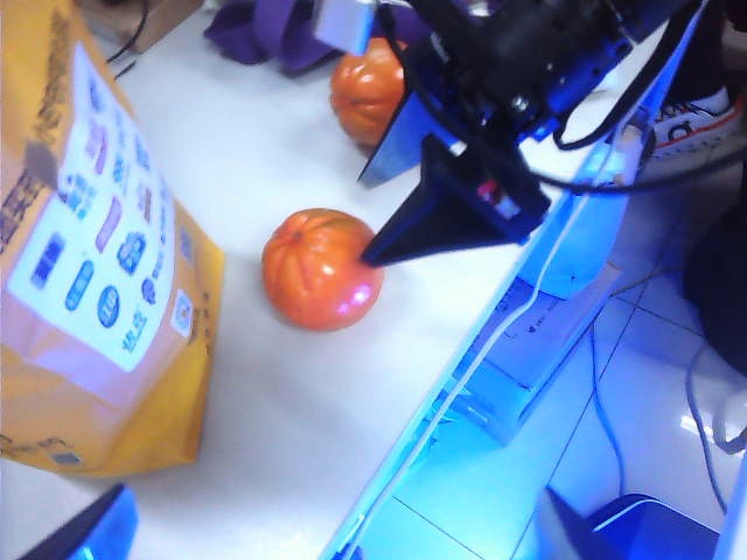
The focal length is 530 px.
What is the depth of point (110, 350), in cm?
21.7
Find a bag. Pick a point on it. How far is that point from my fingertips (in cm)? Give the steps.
Where the fingertips would meet: pixel (331, 493), depth ≈ 9.5 cm
Bag: pixel (99, 258), depth ≈ 20.6 cm
Forward = object depth − fingertip depth = 20.6 − 9.5 = 11.1 cm
Right of the fingertips ≈ -10.0 cm
Down from the fingertips ≈ -4.7 cm
Distance = √(forward² + right² + down²) = √(11.1² + (-10.0)² + (-4.7)²) = 15.7 cm
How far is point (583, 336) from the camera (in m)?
1.122
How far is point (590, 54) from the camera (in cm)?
23.3
